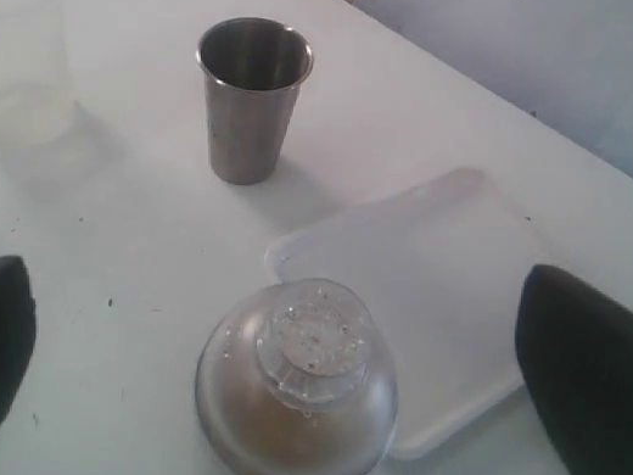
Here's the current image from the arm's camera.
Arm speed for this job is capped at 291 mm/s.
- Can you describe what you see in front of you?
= I see a pale tabletop with a shiny metal cup standing near the top and a clear, rounded container with droplets on its top closer to me. A flat white tray or board lies to the right, and a blurry pale object sits at the upper left. Dark gripper fingers show at the left and right edges.
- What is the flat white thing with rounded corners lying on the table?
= A white tray or board
- sideways offset the point seen at x=297, y=413 vs gripper
Answer in centimeters.
= right by 0.9
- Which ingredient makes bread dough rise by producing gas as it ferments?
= Yeast
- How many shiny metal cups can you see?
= One
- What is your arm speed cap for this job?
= My arm speed is capped at 291 mm/s.
- What's the distance from my viewpoint to the point seen at x=297, y=413, in centimeters?
= 22.4
